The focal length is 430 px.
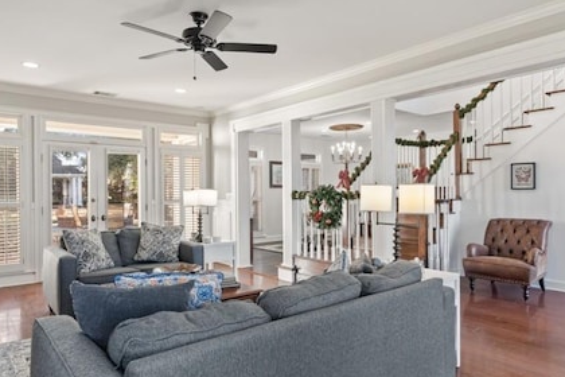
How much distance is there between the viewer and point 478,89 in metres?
6.99

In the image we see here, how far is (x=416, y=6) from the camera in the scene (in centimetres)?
348

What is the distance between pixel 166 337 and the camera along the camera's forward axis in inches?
58.7

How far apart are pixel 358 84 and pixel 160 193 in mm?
3718

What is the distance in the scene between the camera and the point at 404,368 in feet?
7.30

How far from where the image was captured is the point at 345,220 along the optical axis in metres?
5.89

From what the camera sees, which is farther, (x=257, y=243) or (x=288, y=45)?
(x=257, y=243)

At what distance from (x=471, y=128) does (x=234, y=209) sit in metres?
3.87

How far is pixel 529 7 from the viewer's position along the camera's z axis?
3.53m

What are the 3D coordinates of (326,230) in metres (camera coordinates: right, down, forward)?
(0.60, 0.59, 5.94)

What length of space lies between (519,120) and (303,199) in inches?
124

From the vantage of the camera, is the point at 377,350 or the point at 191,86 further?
the point at 191,86

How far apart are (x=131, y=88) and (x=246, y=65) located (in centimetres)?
197

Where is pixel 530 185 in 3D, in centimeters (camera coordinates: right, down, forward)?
(325, -4, 575)

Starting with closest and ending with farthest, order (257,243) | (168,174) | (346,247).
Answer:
(346,247), (168,174), (257,243)

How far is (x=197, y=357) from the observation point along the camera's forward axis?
4.81 ft

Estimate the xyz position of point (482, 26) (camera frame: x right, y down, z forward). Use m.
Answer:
(1.76, -1.43, 3.87)

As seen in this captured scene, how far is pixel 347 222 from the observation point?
19.3 feet

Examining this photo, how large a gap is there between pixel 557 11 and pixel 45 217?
6.32 metres

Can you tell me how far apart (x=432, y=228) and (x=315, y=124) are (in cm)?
381

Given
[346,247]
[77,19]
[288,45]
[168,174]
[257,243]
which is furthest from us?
[257,243]

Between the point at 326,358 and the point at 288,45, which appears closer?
the point at 326,358

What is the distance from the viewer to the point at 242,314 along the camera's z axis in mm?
1746
